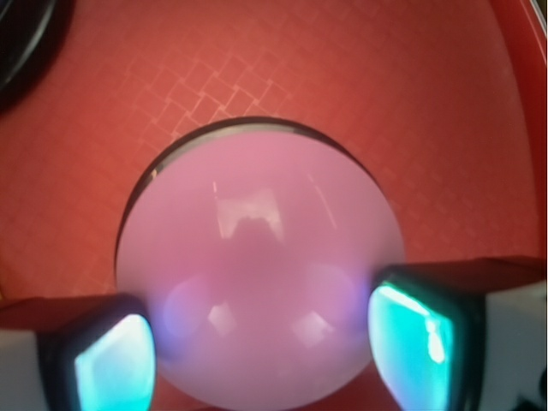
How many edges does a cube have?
12 edges
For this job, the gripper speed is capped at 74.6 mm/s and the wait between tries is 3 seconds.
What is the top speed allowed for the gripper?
74.6 mm/s
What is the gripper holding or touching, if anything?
Its two fingertips are on either side of the round pink dome and look to be at or against its edges.
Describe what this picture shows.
A shiny pink dome with a dark rim sits on a red textured surface, with two gripper fingers with glowing blue-green tips on either side of it.
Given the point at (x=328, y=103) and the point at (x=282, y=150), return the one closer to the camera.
The point at (x=282, y=150)
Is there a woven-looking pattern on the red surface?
Yes, the red surface has a woven-looking pattern.
